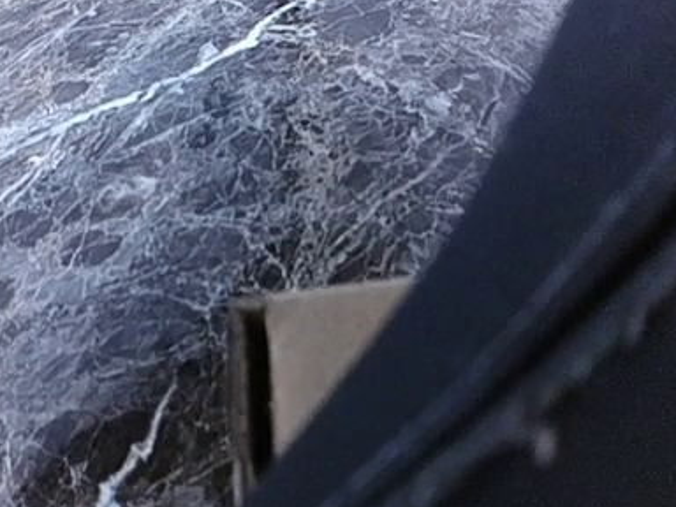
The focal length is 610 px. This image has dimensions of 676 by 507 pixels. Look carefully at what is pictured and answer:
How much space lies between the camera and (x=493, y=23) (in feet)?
0.83

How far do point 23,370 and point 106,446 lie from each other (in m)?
0.04

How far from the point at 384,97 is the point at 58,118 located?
0.12 m

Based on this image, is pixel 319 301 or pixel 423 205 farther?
pixel 423 205

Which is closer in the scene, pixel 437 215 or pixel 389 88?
pixel 437 215

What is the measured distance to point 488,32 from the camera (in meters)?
0.25

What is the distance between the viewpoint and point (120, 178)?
19.3cm

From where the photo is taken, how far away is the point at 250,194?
7.46 inches

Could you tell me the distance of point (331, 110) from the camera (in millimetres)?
214

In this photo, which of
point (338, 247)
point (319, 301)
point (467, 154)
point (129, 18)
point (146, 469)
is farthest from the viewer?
point (129, 18)

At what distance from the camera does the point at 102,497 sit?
0.433 feet

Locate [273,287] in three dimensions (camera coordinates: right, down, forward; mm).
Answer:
(-18, 10, 170)

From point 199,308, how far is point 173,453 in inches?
1.66

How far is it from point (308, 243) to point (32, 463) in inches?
3.93

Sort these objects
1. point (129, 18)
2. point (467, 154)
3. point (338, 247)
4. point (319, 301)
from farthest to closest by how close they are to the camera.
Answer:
point (129, 18) → point (467, 154) → point (338, 247) → point (319, 301)

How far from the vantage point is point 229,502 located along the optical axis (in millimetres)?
134

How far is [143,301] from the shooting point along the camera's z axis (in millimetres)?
165

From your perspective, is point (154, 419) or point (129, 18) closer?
point (154, 419)

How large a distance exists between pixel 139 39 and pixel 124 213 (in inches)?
3.95

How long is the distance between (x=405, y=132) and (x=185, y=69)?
92mm

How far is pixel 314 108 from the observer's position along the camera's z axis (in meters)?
0.21

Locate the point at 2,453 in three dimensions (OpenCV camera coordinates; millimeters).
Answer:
(-86, 54, 135)

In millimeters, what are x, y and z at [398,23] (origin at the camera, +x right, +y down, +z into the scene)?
(28, -99, 249)
